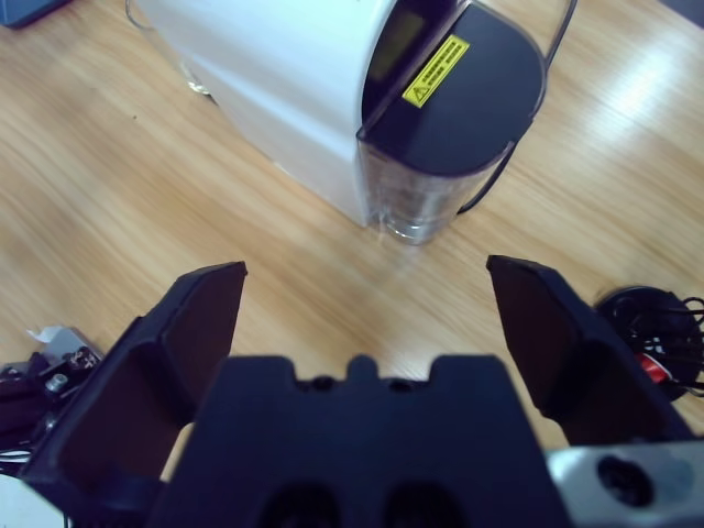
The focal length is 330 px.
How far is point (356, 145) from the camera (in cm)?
18.2
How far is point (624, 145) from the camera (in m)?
0.33
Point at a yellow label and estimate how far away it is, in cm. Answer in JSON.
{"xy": [451, 52], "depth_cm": 17.7}
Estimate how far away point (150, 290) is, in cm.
34.6
